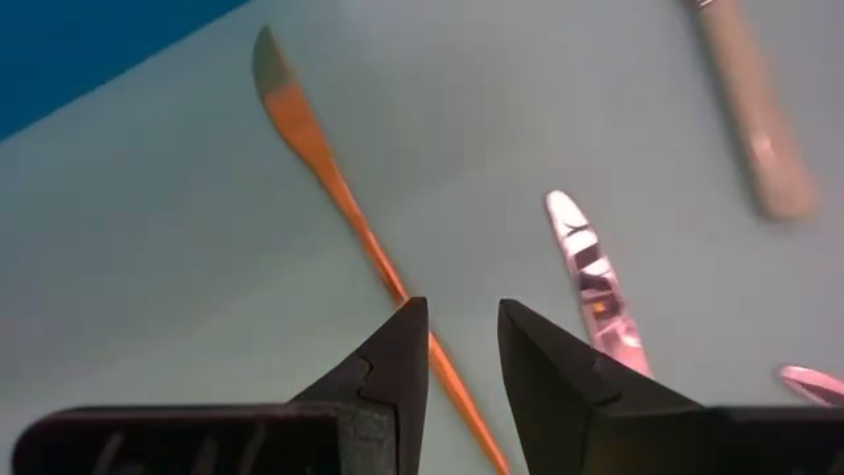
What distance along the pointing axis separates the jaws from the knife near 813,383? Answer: The knife near 813,383 is 62mm ahead.
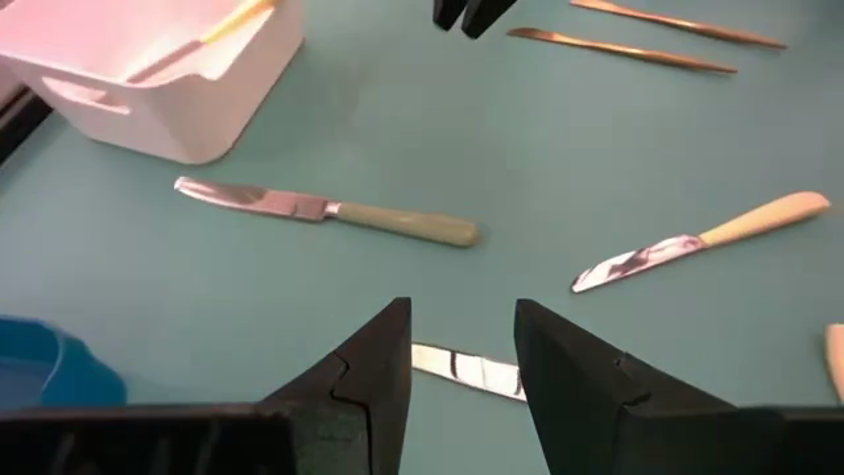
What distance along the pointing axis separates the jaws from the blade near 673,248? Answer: The blade near 673,248 is 178mm ahead.
